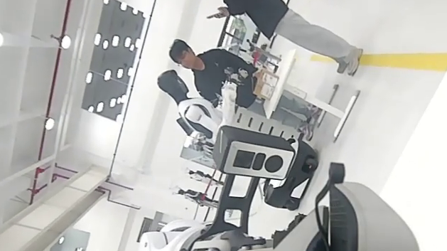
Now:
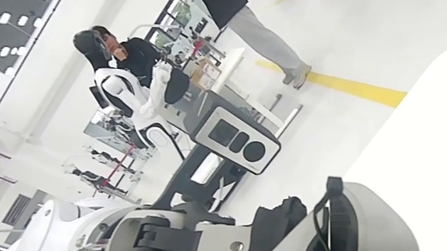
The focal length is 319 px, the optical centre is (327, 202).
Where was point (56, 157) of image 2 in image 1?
[164, 182]
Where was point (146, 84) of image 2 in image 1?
[219, 105]
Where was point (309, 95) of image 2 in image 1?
[365, 79]
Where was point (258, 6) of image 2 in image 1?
[303, 1]
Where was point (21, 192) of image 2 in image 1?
[145, 215]
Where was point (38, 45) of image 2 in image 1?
[134, 91]
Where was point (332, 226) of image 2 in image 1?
moved
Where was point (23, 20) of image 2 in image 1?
[120, 72]
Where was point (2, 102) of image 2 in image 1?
[119, 145]
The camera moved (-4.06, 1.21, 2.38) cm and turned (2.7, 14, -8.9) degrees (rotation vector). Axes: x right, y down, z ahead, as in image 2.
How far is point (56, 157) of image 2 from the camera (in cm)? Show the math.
Same point in image 1: (164, 182)
Lens distortion: small
Without the rotation = (164, 182) rotated by (-2.7, -14, 8.9) degrees = (56, 159)
Disparity in y = 159 - 157 = 2 px, too small to triangulate
Depth ≈ 517.7 cm
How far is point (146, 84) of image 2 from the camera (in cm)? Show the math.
Same point in image 1: (219, 105)
Lens distortion: small
Without the rotation = (219, 105) rotated by (-2.7, -14, 8.9) degrees = (143, 87)
Disparity in x = 143 - 146 = -3 px, too small to triangulate
Depth ≈ 258.5 cm
